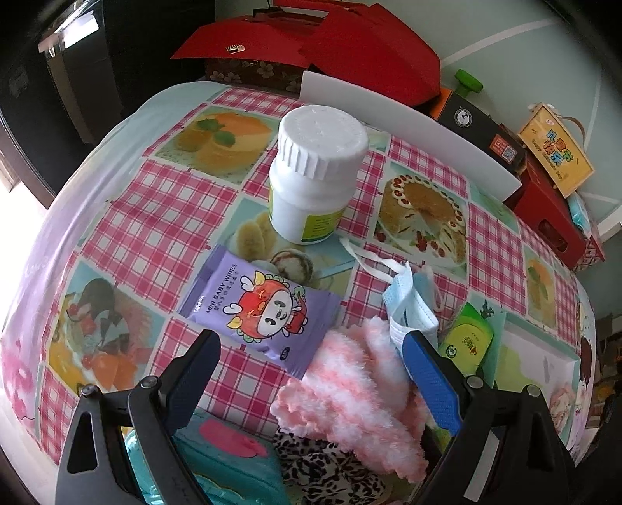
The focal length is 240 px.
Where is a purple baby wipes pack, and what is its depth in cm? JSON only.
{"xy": [282, 318], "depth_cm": 14.4}
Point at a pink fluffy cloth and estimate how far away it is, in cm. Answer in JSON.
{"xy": [357, 398], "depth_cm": 11.5}
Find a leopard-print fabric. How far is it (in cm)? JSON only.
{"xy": [325, 463], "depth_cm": 10.0}
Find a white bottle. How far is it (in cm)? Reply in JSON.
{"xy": [322, 142], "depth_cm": 10.8}
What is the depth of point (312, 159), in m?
0.108
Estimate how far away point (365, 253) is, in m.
0.203
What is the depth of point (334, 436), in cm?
11.0
